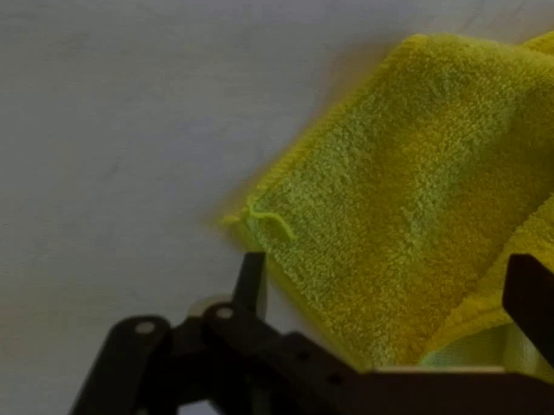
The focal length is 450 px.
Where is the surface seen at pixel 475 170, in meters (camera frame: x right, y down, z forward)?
(0.085, -0.016, 0.187)

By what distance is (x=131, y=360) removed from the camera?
0.098 metres

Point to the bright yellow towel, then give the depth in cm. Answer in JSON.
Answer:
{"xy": [429, 186], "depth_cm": 18.3}

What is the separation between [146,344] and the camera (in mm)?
103

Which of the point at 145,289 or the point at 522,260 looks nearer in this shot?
the point at 522,260

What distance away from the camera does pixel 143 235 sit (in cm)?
19.7

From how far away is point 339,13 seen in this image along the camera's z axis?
18.4 cm

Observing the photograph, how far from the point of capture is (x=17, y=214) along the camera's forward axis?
19.0cm

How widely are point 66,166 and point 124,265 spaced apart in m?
0.048

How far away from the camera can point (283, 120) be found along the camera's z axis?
0.631 ft

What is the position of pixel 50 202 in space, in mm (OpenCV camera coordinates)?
(-93, -2, 191)

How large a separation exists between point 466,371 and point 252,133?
13.1cm

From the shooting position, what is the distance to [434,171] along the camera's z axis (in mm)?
182

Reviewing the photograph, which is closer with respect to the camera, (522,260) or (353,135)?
(522,260)

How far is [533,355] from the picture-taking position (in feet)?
0.623

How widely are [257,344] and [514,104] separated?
14.9 centimetres

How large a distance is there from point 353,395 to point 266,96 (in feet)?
0.457

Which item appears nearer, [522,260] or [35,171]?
[522,260]
